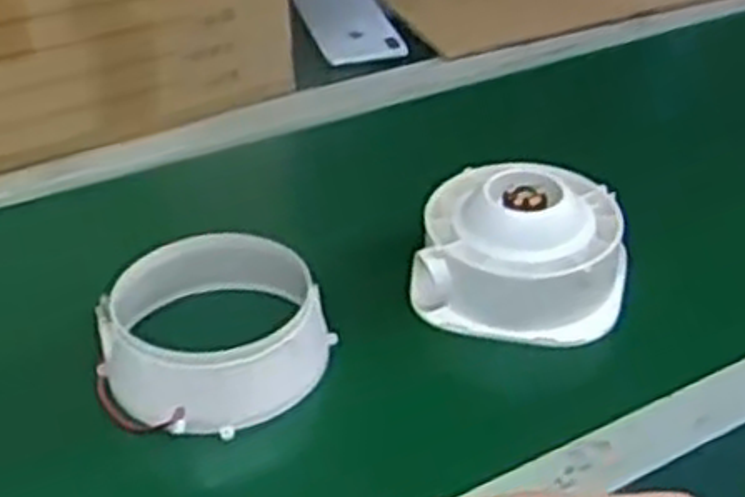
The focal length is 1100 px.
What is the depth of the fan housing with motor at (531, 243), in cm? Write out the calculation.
Opposite edges: (413, 255), (627, 255)
True span ≈ 14.1 cm
Apparent span = 627 - 413 = 214 px
Depth = focal length × true span / apparent span = 1100 × 14.1 / 214 = 72.5 cm
